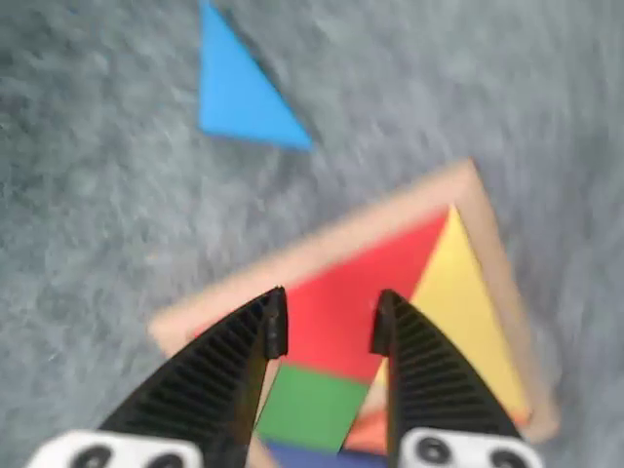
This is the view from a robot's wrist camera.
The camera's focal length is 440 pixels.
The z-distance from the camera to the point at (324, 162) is 0.148 m.
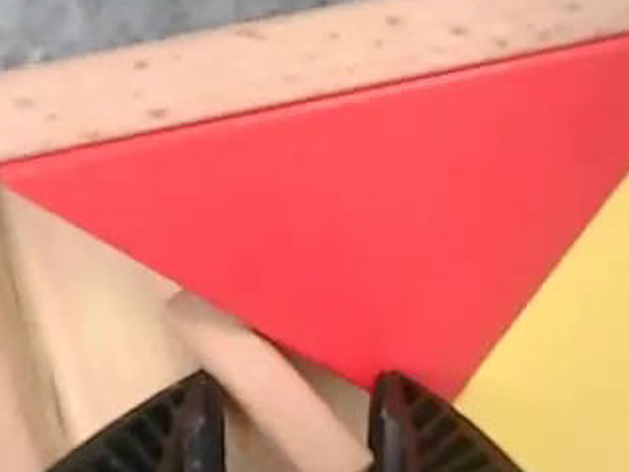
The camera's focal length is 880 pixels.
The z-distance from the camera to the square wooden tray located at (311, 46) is 0.114 m.
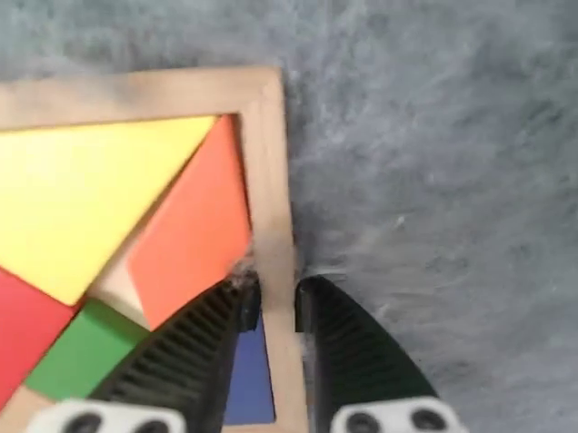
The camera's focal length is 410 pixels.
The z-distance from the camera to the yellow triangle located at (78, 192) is 0.123 m.
